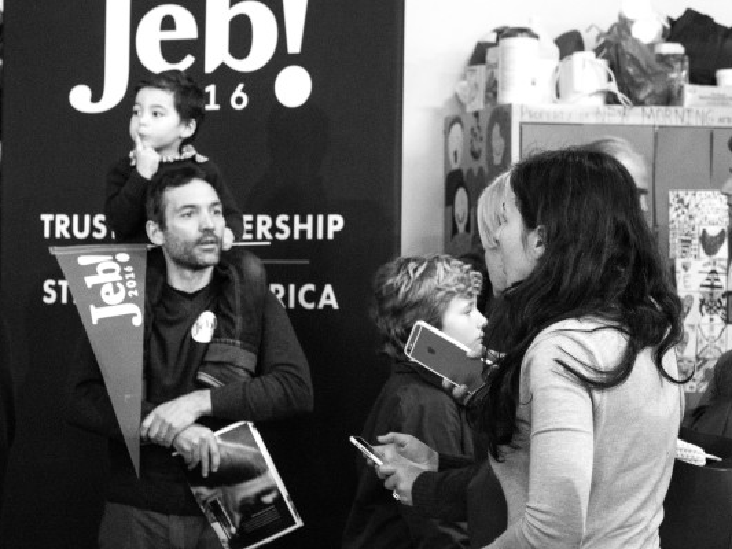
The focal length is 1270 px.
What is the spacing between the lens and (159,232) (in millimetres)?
3307

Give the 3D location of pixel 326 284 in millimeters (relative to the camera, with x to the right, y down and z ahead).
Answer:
(-119, 31, 3786)

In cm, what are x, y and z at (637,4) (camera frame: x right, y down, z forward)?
(106, -105, 497)

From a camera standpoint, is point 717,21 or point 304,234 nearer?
point 304,234

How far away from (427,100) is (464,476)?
3.23 m

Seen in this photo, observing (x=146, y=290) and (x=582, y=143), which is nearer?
(x=146, y=290)

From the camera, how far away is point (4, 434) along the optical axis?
8.52ft

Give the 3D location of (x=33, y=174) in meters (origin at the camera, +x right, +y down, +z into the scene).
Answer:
(-1.02, -0.31, 3.88)

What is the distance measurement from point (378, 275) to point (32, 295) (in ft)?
4.19

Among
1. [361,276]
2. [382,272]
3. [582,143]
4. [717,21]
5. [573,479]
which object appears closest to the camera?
[573,479]

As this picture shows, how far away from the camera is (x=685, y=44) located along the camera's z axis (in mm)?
4990

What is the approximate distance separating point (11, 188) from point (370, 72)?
1.16 m

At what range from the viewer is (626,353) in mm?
1851

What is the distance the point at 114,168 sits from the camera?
11.5 ft

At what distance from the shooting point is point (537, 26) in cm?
488

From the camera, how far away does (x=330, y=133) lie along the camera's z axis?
380 cm

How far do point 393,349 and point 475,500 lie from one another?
3.34 feet

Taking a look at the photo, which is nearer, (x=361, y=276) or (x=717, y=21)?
(x=361, y=276)

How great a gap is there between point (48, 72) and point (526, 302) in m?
2.42

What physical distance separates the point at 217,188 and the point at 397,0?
818mm

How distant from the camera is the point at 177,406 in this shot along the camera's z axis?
10.3ft

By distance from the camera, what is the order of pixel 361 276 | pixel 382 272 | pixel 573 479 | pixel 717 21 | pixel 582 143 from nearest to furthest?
pixel 573 479 → pixel 382 272 → pixel 361 276 → pixel 582 143 → pixel 717 21

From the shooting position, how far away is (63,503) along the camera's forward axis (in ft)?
12.7
